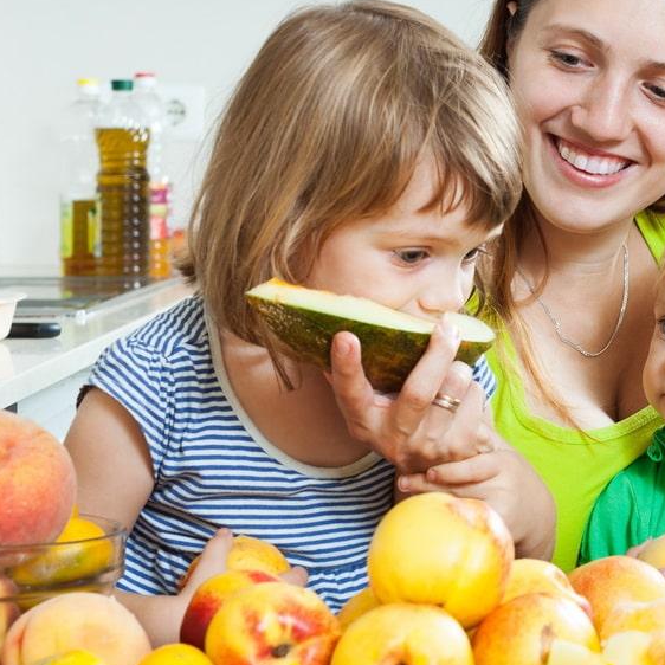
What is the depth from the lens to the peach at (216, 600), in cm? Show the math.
Edge pixels: (180, 641), (256, 569)
Physical size across the view ~ 5.0 cm
Size in pixels = sqrt((256 - 180)**2 + (641 - 569)**2) = 105 px
Focal length ~ 1510 px
Distance = focal length * physical size / size in pixels = 1510 * 5.0 / 105 = 71.9 cm
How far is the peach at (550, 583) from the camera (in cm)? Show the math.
Edge pixels: (500, 595), (590, 608)
Physical size across the view ~ 4.4 cm
Size in pixels = sqrt((590 - 500)**2 + (608 - 595)**2) = 91 px
Distance = focal length * physical size / size in pixels = 1510 * 4.4 / 91 = 73.0 cm
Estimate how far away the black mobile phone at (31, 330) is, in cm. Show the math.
Edge pixels: (10, 330), (61, 330)
Physical size across the view ~ 6.9 cm
Size in pixels = 61 - 10 = 51 px
Distance = focal length * physical size / size in pixels = 1510 * 6.9 / 51 = 204.3 cm
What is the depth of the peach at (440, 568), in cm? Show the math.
Edge pixels: (373, 535), (509, 574)
Physical size across the view ~ 6.4 cm
Size in pixels = sqrt((509 - 373)**2 + (574 - 535)**2) = 141 px
Distance = focal length * physical size / size in pixels = 1510 * 6.4 / 141 = 68.5 cm
